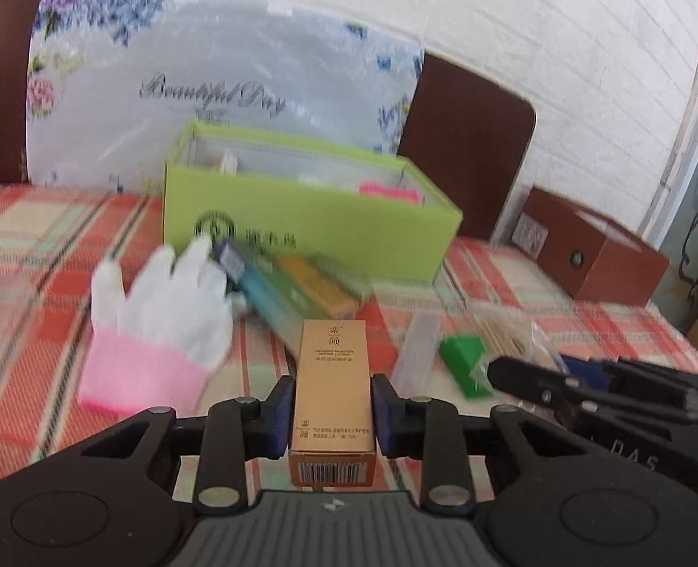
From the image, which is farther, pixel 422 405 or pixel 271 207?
pixel 271 207

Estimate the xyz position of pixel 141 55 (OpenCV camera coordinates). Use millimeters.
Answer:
(-228, -257, 337)

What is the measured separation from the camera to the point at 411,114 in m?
0.466

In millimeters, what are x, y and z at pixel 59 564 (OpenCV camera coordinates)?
(-41, 40, 33)

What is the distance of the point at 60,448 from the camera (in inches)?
6.11

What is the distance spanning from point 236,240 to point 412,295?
0.183 meters

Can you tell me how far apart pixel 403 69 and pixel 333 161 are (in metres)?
0.149

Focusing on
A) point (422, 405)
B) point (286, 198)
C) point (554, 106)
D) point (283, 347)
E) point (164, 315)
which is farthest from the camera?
point (554, 106)

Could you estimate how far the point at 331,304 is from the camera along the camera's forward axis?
0.302 metres

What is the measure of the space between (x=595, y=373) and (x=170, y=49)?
0.491m

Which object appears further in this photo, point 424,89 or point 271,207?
point 424,89

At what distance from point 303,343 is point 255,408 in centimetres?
5.4

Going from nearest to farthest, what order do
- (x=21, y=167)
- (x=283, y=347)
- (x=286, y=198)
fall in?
(x=283, y=347) < (x=286, y=198) < (x=21, y=167)

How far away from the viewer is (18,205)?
31.6cm

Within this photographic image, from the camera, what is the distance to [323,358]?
150 mm

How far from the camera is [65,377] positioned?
0.632 ft

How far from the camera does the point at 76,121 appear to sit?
351mm

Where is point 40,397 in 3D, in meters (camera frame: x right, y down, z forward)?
(-0.185, 0.068, 0.174)

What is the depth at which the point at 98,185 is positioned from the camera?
1.334ft

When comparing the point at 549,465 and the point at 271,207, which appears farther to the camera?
the point at 271,207

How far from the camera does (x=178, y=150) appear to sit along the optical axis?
311mm

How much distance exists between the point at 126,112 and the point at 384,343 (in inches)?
15.04

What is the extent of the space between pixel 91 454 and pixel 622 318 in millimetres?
686
